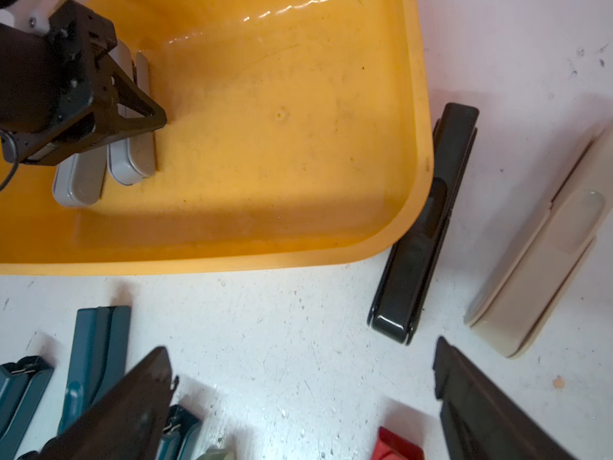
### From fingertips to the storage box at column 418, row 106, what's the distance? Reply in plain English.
Distance from the fingertips to the storage box at column 418, row 106: 127 millimeters.

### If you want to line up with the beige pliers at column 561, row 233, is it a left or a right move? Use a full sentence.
To reach the beige pliers at column 561, row 233, the hand has to go right.

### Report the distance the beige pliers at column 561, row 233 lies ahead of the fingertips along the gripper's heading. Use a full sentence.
In the gripper's forward direction, the gap from the tips to the beige pliers at column 561, row 233 measures 77 millimeters.

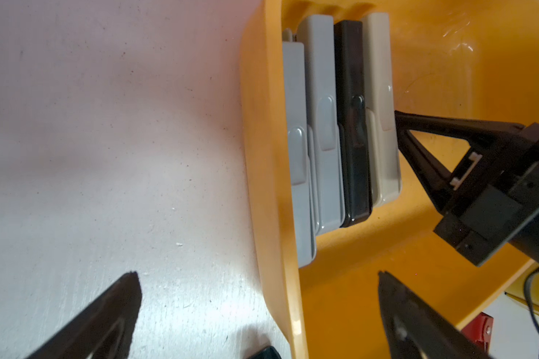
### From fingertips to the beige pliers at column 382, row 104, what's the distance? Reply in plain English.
Distance from the fingertips to the beige pliers at column 382, row 104: 155 millimeters.

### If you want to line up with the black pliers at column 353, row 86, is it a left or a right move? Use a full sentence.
To reach the black pliers at column 353, row 86, the hand has to go right.

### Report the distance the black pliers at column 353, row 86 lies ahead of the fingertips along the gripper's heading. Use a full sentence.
In the gripper's forward direction, the gap from the tips to the black pliers at column 353, row 86 measures 108 millimeters.

